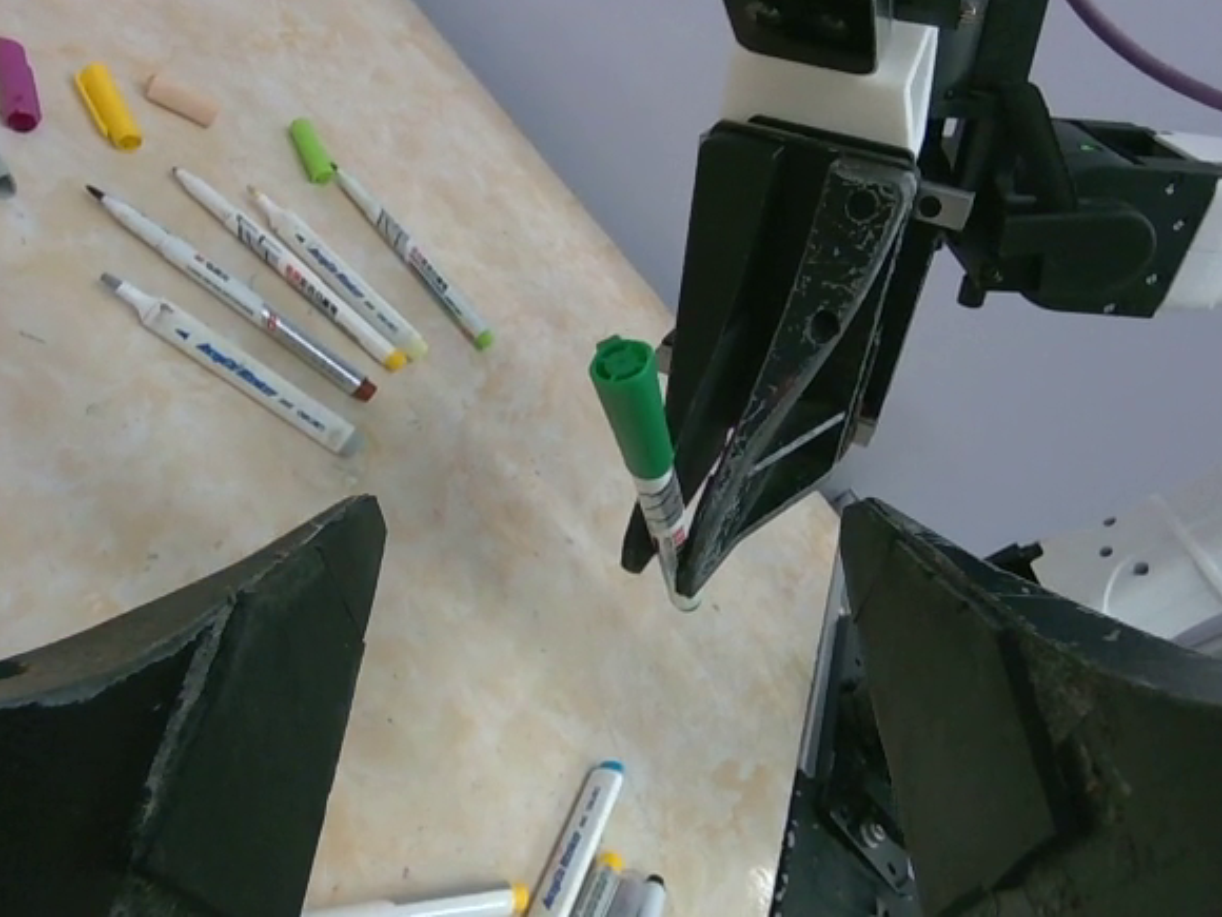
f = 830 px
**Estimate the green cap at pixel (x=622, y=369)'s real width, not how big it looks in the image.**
1.1 cm

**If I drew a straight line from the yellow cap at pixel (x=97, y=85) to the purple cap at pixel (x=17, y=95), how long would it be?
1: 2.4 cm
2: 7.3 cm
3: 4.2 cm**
3

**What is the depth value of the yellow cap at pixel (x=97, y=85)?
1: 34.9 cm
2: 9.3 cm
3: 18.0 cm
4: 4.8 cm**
1

